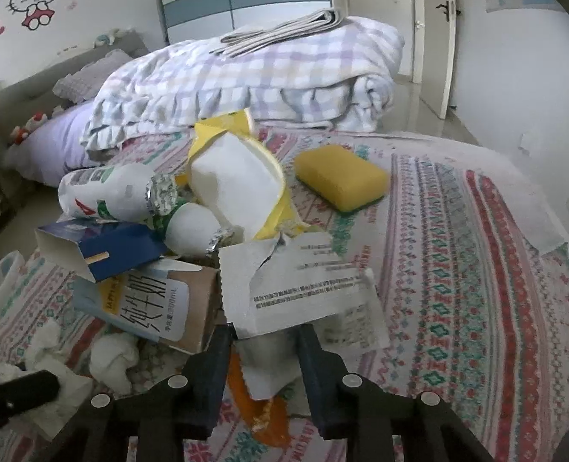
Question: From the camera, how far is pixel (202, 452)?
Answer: Somewhere near 0.098 meters.

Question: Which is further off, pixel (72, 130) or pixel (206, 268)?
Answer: Pixel (72, 130), by depth.

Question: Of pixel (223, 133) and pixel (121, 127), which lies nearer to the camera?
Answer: Pixel (223, 133) is closer to the camera.

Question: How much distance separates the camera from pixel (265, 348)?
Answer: Looks like 0.109 meters.

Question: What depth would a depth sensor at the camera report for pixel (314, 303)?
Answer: I'd estimate 0.115 meters.

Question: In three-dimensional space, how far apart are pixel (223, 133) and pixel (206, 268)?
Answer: 0.086 meters or so.

